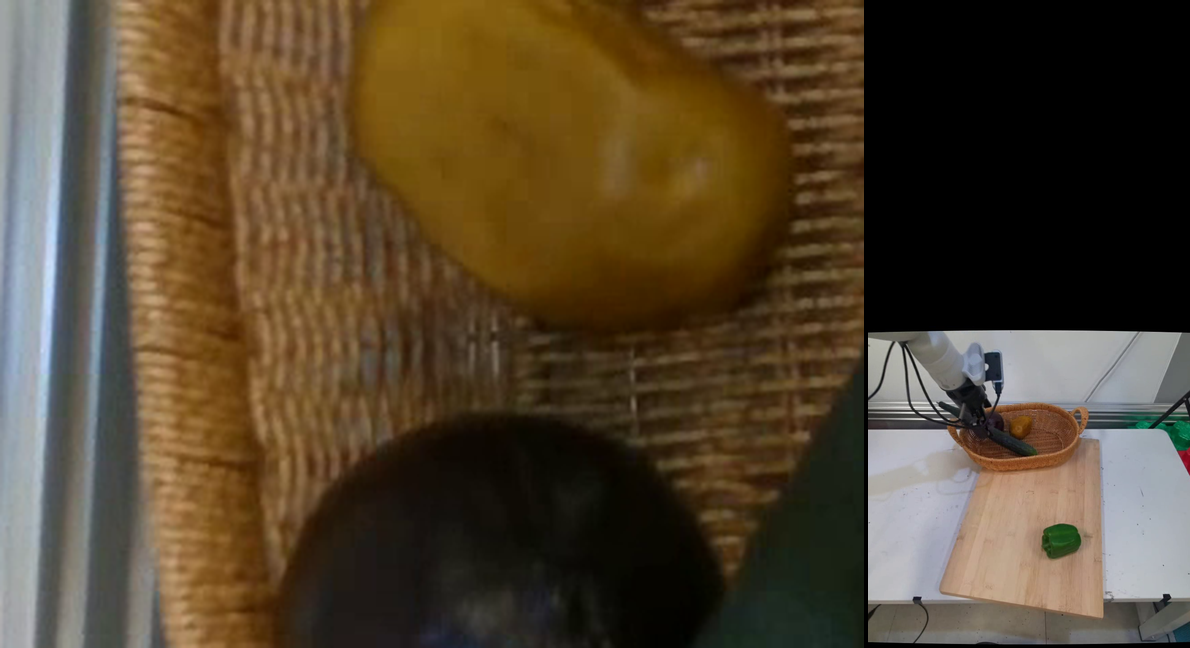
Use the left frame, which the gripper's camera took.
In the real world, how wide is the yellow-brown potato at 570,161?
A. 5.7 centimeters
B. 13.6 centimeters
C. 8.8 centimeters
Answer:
A
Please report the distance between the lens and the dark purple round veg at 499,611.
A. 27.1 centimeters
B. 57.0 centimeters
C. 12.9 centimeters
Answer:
A
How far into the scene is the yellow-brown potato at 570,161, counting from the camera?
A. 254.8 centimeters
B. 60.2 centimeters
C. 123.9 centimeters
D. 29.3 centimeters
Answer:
D
